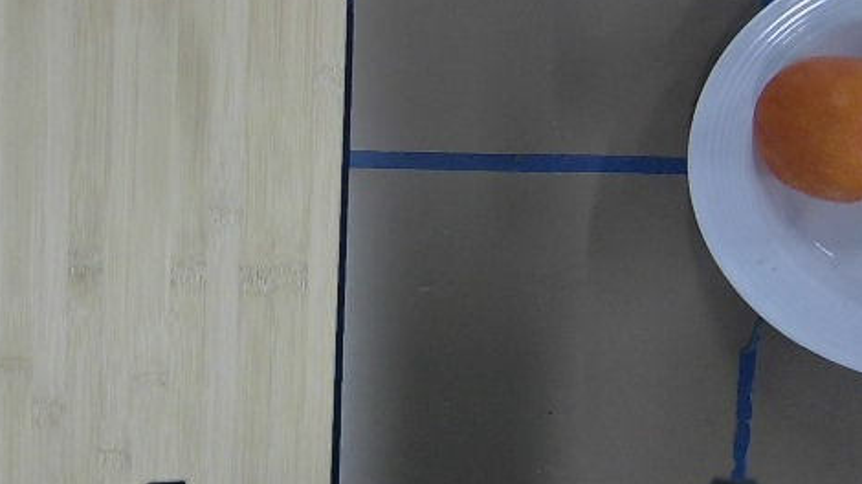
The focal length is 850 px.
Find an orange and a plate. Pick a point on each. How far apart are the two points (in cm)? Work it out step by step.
Orange: pixel (840, 121), depth ≈ 43.1 cm
Plate: pixel (853, 281), depth ≈ 48.7 cm
Gap across the image ≈ 9.5 cm
Depth gap = 48.7 - 43.1 = 5.6 cm
Total distance = sqrt(gap across the image^2 + depth gap^2) = sqrt(9.5^2 + 5.6^2) = 11.0 cm
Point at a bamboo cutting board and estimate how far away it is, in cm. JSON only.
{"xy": [123, 153], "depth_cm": 46.6}
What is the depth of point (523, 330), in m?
0.491
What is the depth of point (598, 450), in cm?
49.7
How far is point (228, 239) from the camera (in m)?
0.470
